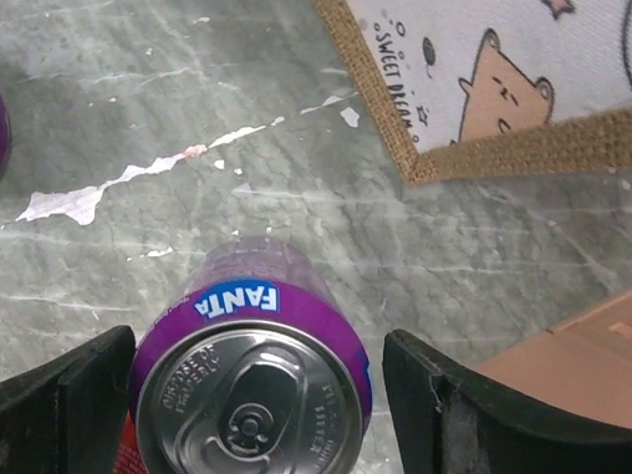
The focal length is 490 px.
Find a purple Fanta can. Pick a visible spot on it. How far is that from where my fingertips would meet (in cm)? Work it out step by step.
Where the fingertips would meet: pixel (267, 333), depth ≈ 14.9 cm
Purple Fanta can: pixel (250, 375), depth ≈ 11.1 cm
Forward = object depth - fingertip depth = 11.1 - 14.9 = -3.8 cm
Right of the fingertips ≈ -0.3 cm
Down from the fingertips ≈ 0.5 cm
Total distance = √(forward² + right² + down²) = √((-3.8)² + (-0.3)² + 0.5²) = 3.8 cm
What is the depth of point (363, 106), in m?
0.210
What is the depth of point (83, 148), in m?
0.210
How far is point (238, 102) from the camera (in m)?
0.208
